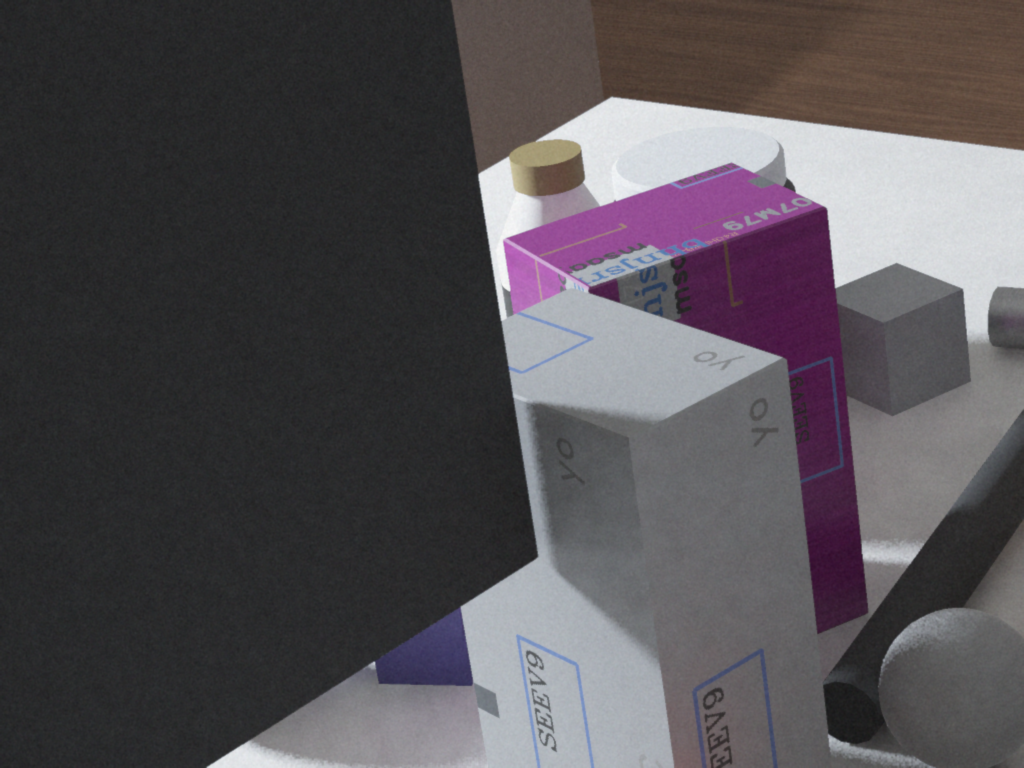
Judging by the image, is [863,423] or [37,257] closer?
[37,257]

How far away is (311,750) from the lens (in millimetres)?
1022

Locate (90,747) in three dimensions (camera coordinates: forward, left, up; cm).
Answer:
(77.5, 11.5, -9.9)

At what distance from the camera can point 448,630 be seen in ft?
3.407

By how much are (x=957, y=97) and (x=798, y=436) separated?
2.509 metres

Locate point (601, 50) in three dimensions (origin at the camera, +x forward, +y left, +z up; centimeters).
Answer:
(380.4, -12.0, 44.6)

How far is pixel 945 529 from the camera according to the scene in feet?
3.447

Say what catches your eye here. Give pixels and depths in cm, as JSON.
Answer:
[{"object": "cube", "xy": [902, 338], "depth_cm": 118.7}]

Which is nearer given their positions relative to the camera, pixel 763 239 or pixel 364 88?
pixel 364 88

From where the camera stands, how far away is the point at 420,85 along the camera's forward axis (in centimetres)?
81.4

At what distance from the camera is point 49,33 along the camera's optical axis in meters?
0.717

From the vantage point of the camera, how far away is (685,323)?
3.188 ft

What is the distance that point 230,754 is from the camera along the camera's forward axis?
102.8cm

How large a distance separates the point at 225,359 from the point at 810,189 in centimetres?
70.3

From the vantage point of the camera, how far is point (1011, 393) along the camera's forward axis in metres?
1.201

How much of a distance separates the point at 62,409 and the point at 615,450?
17.8cm

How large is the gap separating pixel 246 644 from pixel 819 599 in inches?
11.69

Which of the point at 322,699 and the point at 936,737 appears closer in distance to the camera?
the point at 936,737
